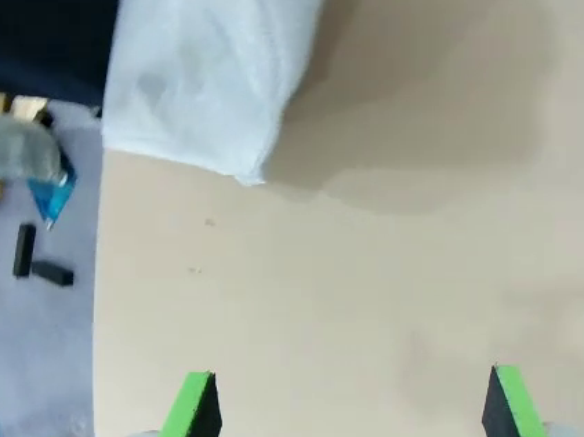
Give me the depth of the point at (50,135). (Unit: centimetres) Approx. 200.0 centimetres
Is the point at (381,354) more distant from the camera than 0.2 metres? Yes
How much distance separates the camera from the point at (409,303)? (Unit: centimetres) Approx. 41.2 centimetres
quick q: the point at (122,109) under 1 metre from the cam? Yes
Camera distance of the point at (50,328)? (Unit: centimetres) Approx. 212.0 centimetres
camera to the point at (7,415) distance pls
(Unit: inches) Approx. 96.4 inches
